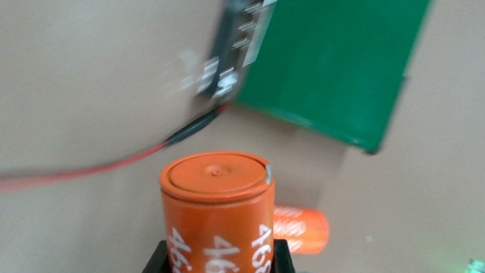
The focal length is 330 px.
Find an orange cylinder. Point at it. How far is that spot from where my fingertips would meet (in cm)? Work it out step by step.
Where the fingertips would meet: pixel (223, 257), depth ≈ 16.4 cm
Orange cylinder: pixel (218, 193), depth ≈ 11.4 cm
Ahead = object depth - fingertip depth = 11.4 - 16.4 = -5.0 cm
Right of the fingertips ≈ 0.1 cm
Down from the fingertips ≈ -4.1 cm
Distance = √(ahead² + right² + down²) = √((-5.0)² + 0.1² + (-4.1)²) = 6.5 cm
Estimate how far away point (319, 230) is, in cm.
33.3
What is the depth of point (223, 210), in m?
0.113
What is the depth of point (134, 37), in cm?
28.6
